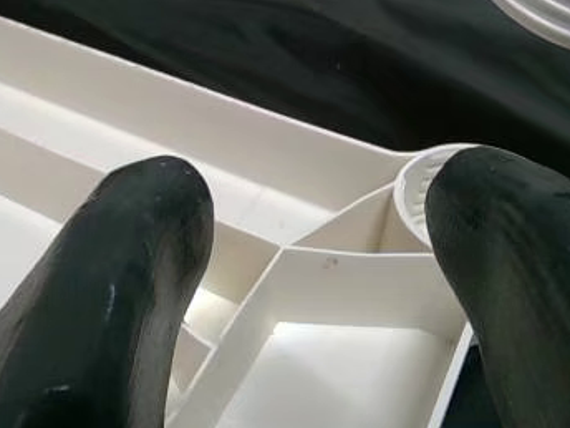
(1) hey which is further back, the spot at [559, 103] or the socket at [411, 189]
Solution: the spot at [559, 103]
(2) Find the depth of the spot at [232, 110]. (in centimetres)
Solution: 24.3 cm
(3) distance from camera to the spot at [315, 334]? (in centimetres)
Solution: 19.4 cm
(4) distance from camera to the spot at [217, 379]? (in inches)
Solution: 6.8 in
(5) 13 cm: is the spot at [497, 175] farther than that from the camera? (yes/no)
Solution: no
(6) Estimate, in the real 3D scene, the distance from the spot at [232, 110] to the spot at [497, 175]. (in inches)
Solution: 6.6 in
